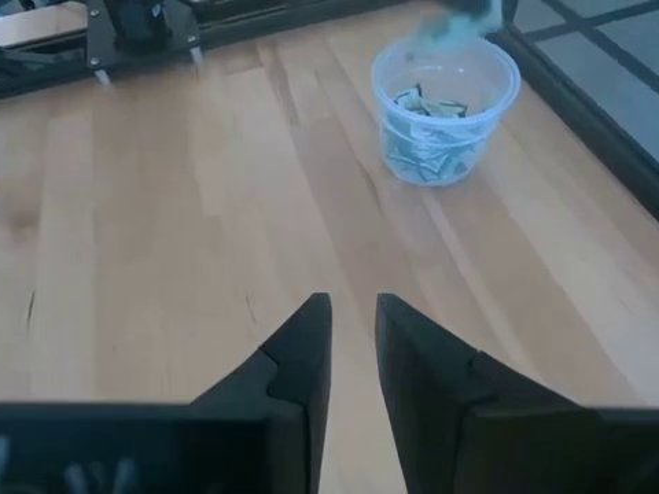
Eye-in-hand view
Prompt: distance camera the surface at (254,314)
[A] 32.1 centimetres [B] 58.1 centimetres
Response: A

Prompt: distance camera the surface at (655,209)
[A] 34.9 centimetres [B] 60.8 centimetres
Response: A

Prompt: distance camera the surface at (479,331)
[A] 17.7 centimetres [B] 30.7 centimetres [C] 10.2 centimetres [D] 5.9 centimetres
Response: B

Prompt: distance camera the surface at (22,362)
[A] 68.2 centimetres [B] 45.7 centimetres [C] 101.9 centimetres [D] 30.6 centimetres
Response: D

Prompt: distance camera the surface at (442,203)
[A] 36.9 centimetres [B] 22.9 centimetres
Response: A

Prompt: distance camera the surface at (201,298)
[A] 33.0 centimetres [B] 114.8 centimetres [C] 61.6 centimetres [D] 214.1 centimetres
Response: A

